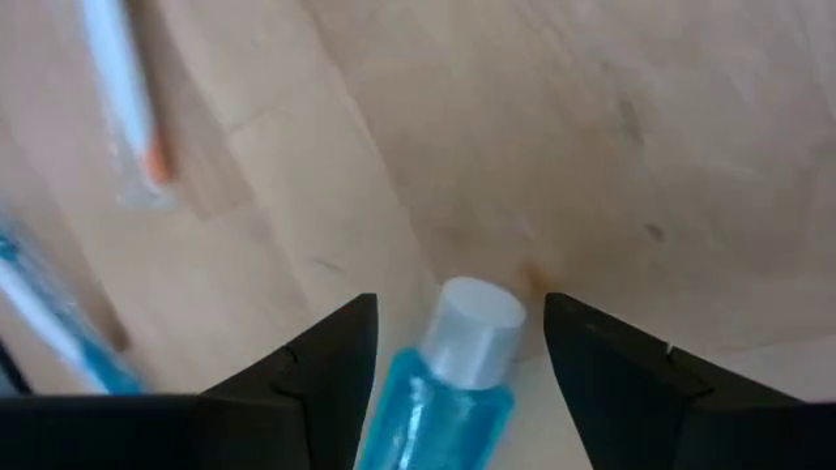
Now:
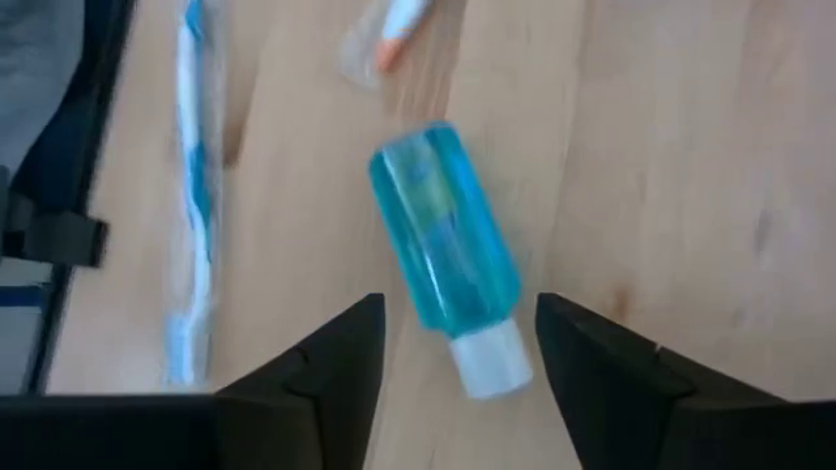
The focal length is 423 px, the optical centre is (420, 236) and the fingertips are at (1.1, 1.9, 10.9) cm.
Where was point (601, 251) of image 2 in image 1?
[481, 240]
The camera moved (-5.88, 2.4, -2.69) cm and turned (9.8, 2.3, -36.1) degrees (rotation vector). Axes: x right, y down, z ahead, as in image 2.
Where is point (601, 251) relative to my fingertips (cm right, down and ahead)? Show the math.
In image 1: (481, 240)
Lens distortion: small
Corrected for the turn = (481, 240) rotated by (-9.8, -2.3, 36.1) degrees = (429, 339)
Disparity in x = 429 − 601 = -172 px
Pixels from centre = 429 − 420 = 9 px
Depth = (focal length × move right − pixels from centre × move ahead) / disparity = (423 × (-5.88) − 9 × (-2.69)) / (-172) = (-2487.24 − (-24.21)) / (-172) = -2463.03 / (-172) = 14.3 cm
Right of the camera = (x − centre x) × depth / focal length = (601 − 420) × 14.3 / 423 = 6.1 cm
Down from the camera = (y − centre y) × depth / focal length = (251 − 236) × 14.3 / 423 = 0.5 cm
Offset = (right, down, depth) − fingertips = (6.1, 0.5, 14.3) − (1.1, 1.9, 10.9) = (5.0, -1.4, 3.4) cm
Between the fingers? no
